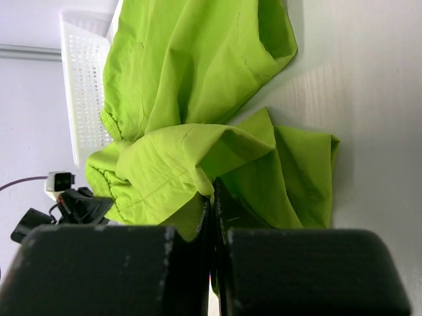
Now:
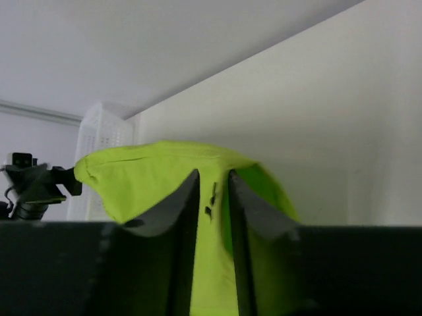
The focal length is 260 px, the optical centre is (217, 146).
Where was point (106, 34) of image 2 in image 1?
out of view
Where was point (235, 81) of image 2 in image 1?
out of view
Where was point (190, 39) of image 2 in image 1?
out of view
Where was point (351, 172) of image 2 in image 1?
out of view
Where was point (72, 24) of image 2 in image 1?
out of view
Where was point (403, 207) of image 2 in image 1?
out of view
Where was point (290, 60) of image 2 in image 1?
out of view
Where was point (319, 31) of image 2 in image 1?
out of view
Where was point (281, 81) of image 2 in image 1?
out of view
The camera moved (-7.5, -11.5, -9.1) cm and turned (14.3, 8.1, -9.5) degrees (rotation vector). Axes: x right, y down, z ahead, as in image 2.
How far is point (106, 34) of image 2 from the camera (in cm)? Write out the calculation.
Match in image 1: out of view, so can't triangulate
Depth by eye ≈ 37.1 cm
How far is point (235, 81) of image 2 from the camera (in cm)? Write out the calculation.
Match in image 1: out of view, so can't triangulate
Depth by eye ≈ 44.2 cm
